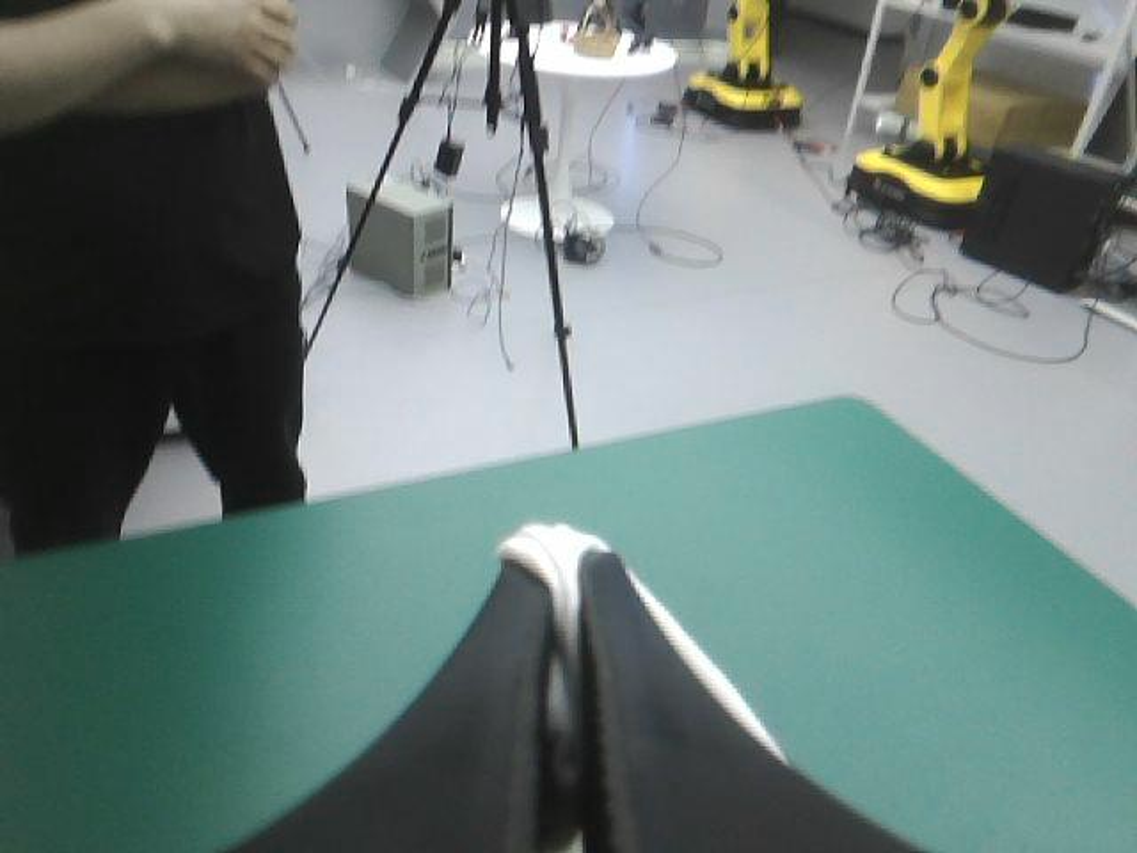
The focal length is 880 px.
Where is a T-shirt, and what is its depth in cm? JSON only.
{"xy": [151, 231], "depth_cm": 92.5}
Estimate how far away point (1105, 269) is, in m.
3.119
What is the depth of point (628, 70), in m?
2.445
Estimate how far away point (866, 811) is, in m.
0.647
